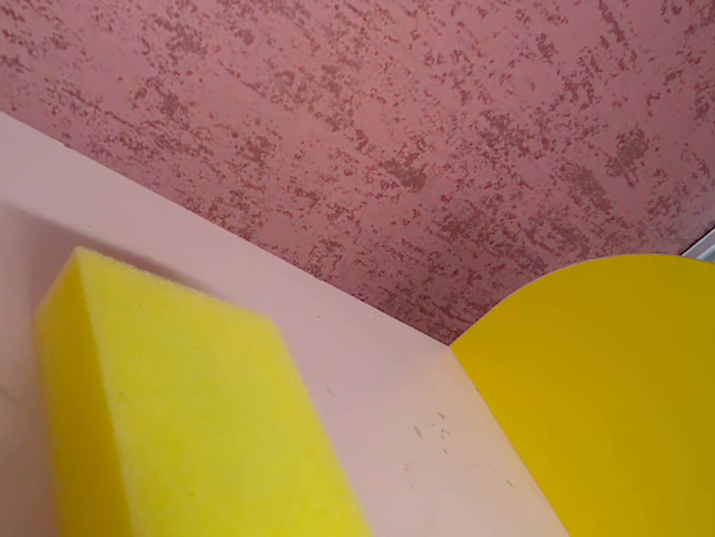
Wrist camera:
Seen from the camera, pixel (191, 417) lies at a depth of 12.1 cm.
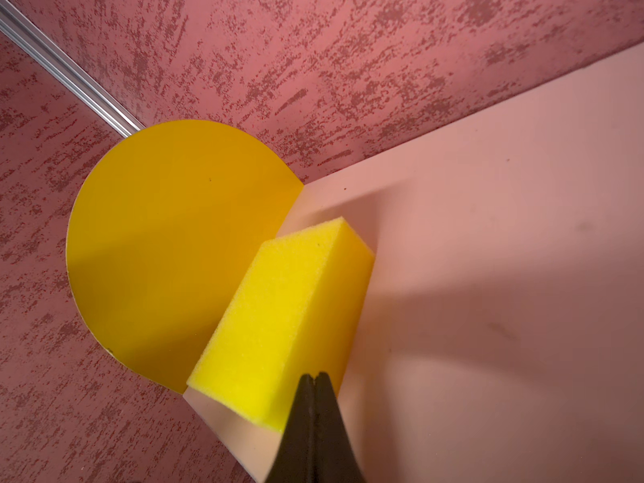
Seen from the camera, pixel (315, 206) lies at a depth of 23.4 cm.
